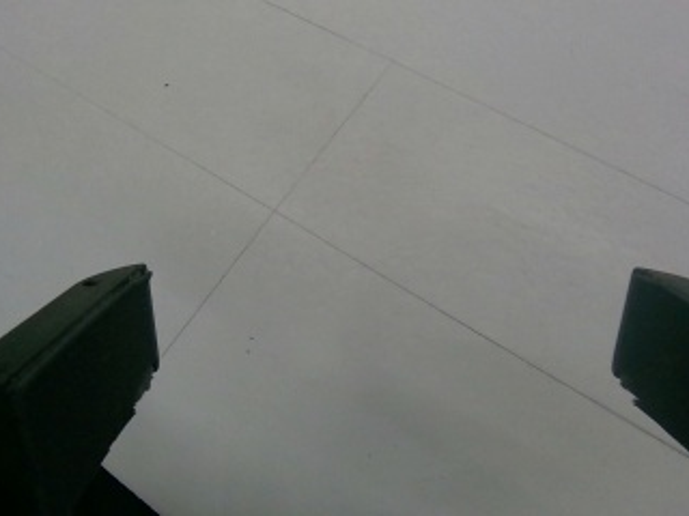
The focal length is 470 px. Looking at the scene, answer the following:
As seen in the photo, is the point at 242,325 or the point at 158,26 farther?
the point at 158,26

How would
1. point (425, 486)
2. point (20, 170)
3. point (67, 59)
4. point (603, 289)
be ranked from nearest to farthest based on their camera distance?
1. point (425, 486)
2. point (603, 289)
3. point (20, 170)
4. point (67, 59)

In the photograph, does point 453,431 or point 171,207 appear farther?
point 171,207

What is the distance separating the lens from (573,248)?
18.4 cm

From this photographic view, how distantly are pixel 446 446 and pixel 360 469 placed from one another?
3.0cm

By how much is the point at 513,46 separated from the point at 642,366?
179 millimetres

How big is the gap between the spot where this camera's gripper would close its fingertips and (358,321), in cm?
6.4

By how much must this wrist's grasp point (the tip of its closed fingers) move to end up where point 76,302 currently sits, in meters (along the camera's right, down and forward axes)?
(-0.049, 0.000, -0.041)

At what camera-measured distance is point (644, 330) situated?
0.293 feet

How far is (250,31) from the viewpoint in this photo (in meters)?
0.225

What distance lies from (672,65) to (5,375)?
27.0 centimetres

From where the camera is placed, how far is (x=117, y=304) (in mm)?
75

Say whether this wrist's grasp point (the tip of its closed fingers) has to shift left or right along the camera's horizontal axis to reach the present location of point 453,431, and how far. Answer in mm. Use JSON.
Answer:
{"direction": "right", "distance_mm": 30}

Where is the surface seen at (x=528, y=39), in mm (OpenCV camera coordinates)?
(87, -104, 222)

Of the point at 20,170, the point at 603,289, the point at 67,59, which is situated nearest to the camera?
the point at 603,289

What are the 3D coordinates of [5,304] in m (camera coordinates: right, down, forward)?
(-0.131, 0.018, 0.177)

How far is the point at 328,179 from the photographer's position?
196mm

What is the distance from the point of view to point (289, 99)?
210 mm

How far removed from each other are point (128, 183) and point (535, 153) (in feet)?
0.567

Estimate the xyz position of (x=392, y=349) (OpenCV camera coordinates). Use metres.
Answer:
(0.017, 0.033, 0.170)

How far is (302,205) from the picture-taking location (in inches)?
7.53

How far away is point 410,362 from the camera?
16.9cm

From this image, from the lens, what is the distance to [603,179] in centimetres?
19.5

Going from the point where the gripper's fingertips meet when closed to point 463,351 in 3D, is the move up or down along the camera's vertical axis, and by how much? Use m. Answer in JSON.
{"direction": "down", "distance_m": 0.028}

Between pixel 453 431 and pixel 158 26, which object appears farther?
pixel 158 26

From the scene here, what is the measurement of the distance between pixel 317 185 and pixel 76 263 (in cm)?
10.1

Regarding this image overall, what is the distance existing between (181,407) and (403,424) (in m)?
0.078
